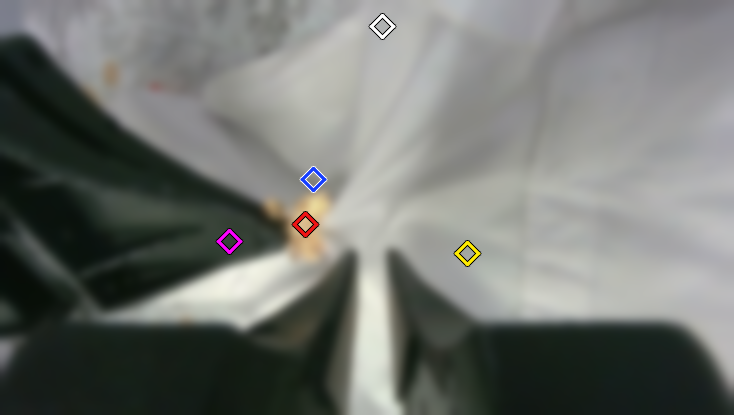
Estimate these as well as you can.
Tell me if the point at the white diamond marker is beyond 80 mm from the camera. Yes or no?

yes

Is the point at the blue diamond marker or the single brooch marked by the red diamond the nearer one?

The single brooch marked by the red diamond, it seems.

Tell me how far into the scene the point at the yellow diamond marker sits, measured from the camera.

It's about 182 mm away.

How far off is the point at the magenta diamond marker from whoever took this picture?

About 168 mm.

